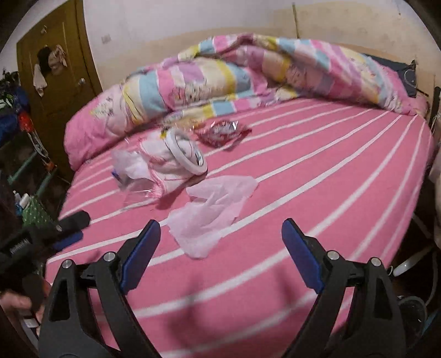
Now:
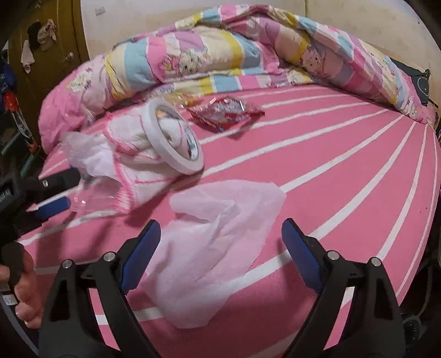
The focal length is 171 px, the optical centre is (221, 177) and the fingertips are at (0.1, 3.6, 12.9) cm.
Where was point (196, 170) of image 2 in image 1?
[203, 171]
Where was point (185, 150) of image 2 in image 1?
[194, 160]
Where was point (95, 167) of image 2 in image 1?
[134, 173]
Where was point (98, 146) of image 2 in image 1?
[135, 160]
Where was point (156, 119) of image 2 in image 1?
[176, 141]
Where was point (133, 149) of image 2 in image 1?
[162, 160]
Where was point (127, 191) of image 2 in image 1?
[160, 185]
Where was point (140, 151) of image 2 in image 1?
[166, 161]
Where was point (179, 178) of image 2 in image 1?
[192, 178]
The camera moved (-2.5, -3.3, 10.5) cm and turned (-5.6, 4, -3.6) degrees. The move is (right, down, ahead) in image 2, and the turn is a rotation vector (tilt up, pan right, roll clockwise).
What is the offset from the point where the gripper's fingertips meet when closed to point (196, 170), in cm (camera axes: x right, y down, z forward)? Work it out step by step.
In image 1: (203, 171)
Lens distortion: too large to triangulate
Depth by eye ≈ 18.5 cm
Right of the camera = (x − centre x) × depth ÷ focal length = (196 − 221) × 18.5 ÷ 171 = -2.7 cm
Down from the camera = (y − centre y) × depth ÷ focal length = (170 − 177) × 18.5 ÷ 171 = -0.8 cm
From the fingertips = (right, down, depth) − fingertips = (-2.7, -0.8, 18.5) − (0.1, 3.6, 12.9) = (-2.8, -4.4, 5.6) cm
Between the fingers? no
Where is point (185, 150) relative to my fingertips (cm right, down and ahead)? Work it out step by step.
In image 1: (194, 160)
Lens distortion: small
With the camera's turn undone = (194, 160) rotated by (5.6, -4, 3.6) degrees = (183, 140)
Shift in y = 140 − 150 = -10 px
Pixels from centre = 140 − 177 = -37 px
Depth = (focal length × move down − pixels from centre × move ahead) ÷ shift = (171 × (-3.3) − (-37) × 10.5) ÷ (-10) = (-564.3 − (-388.5)) ÷ (-10) = -175.8 ÷ (-10) = 17.6 cm
Right of the camera = (x − centre x) × depth ÷ focal length = (185 − 221) × 17.6 ÷ 171 = -3.7 cm
Down from the camera = (y − centre y) × depth ÷ focal length = (150 − 177) × 17.6 ÷ 171 = -2.8 cm
From the fingertips = (right, down, depth) − fingertips = (-3.7, -2.8, 17.6) − (0.1, 3.6, 12.9) = (-3.8, -6.4, 4.7) cm
Between the fingers? no
